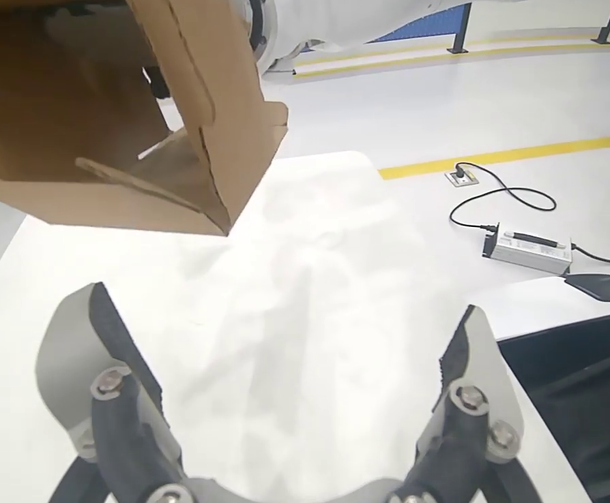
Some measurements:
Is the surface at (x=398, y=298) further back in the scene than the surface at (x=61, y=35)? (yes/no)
yes
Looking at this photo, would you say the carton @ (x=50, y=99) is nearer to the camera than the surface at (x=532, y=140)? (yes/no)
yes
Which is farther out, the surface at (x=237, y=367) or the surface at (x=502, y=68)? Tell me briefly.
The surface at (x=502, y=68) sits farther back.
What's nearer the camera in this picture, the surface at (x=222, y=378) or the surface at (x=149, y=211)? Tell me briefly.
The surface at (x=149, y=211) is the nearer one.
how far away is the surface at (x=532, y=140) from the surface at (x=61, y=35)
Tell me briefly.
Around 221.3 centimetres, point to point.
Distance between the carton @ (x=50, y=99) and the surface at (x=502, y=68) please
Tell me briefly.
Roughly 329.9 centimetres in a straight line.
